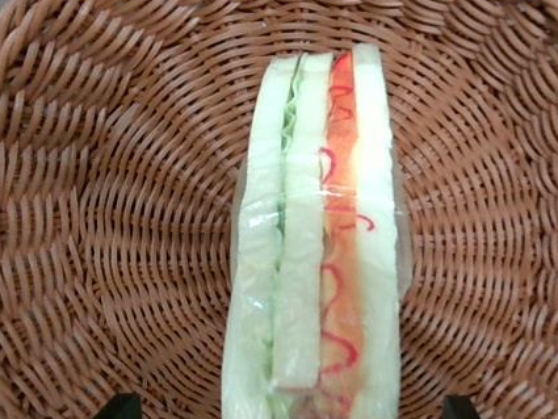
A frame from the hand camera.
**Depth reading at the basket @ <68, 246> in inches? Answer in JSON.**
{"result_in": 10.0}

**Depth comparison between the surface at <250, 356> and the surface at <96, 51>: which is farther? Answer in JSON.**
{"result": "surface at <96, 51>"}

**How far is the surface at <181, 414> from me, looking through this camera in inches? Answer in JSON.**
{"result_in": 10.1}

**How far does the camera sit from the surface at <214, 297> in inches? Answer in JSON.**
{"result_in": 9.9}

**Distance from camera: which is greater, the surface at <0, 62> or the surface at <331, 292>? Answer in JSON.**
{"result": "surface at <0, 62>"}

